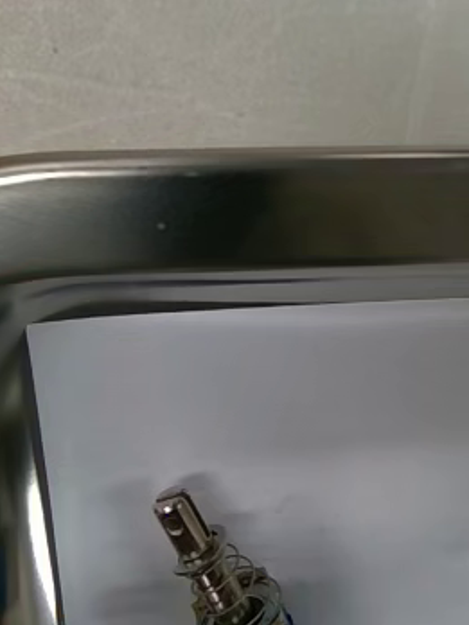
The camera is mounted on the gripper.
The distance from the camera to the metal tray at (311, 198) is 69 mm.
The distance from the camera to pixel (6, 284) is 71 mm.
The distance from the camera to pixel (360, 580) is 115 mm.
